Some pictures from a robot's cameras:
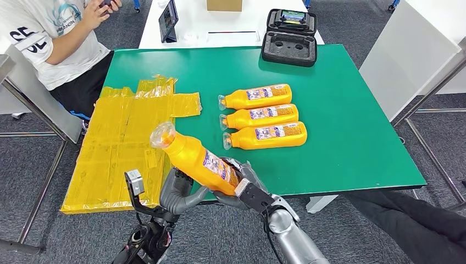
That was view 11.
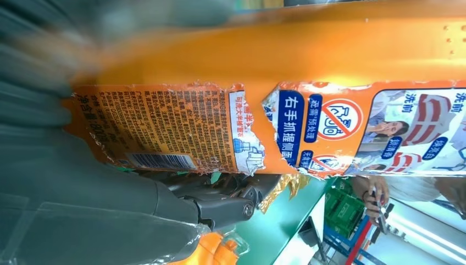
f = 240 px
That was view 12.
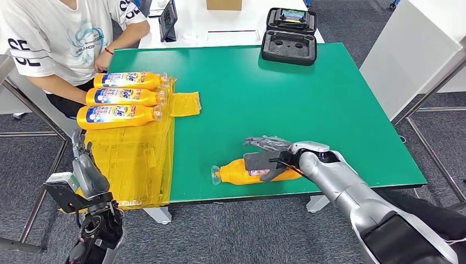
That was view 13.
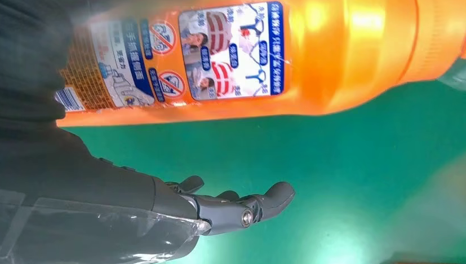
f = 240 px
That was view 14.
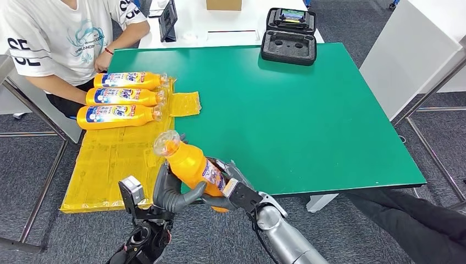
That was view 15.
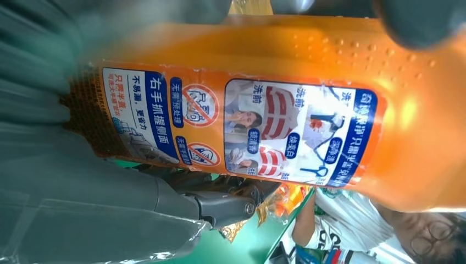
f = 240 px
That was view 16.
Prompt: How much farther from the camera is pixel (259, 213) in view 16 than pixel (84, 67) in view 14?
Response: 47.3 cm

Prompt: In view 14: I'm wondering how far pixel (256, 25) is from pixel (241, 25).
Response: 0.7 cm

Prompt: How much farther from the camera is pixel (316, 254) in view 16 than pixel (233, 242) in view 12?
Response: 185.4 cm

